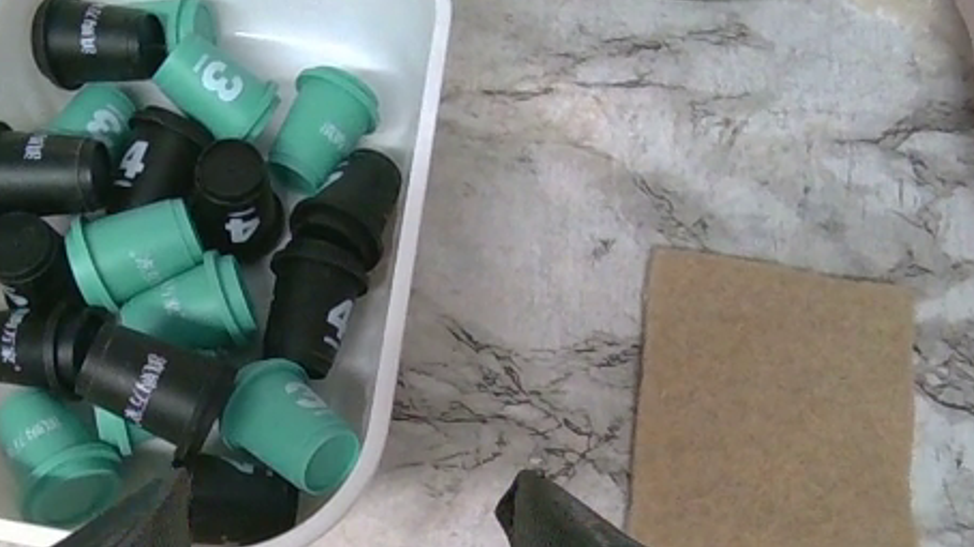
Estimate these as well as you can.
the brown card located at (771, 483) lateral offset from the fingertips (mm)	150 right
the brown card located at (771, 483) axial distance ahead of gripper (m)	0.08
